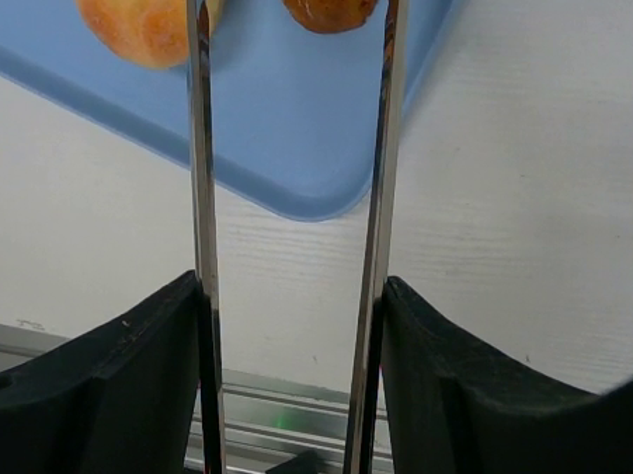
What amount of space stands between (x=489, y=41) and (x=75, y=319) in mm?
281

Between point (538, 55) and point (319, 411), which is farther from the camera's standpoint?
point (319, 411)

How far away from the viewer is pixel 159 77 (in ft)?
0.829

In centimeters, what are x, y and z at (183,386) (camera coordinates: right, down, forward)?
(-3.0, 3.3, 12.3)

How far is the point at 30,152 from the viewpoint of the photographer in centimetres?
29.4

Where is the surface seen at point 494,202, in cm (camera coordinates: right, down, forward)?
(7.7, -1.5, 23.6)

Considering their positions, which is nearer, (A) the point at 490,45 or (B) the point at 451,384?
(B) the point at 451,384

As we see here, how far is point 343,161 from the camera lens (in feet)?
0.801

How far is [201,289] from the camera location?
0.466 ft

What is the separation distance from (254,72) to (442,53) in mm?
81

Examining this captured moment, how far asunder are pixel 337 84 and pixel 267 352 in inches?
6.01

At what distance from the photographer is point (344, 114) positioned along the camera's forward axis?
0.236 meters

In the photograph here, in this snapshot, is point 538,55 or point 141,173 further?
point 141,173

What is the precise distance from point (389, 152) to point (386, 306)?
0.090 m

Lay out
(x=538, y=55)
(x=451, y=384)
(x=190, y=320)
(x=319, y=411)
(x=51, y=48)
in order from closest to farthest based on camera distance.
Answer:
(x=451, y=384), (x=190, y=320), (x=538, y=55), (x=51, y=48), (x=319, y=411)

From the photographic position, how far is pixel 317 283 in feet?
0.912

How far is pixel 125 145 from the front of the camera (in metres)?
0.276

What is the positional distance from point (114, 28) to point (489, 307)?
20.2cm

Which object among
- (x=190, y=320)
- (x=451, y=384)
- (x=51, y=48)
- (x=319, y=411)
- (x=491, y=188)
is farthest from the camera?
(x=319, y=411)

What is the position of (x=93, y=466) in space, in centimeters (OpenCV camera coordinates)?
(-3.1, 3.1, 7.5)

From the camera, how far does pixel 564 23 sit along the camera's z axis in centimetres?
20.1

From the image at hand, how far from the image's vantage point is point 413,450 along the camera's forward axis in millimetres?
96

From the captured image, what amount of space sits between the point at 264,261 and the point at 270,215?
2.6cm
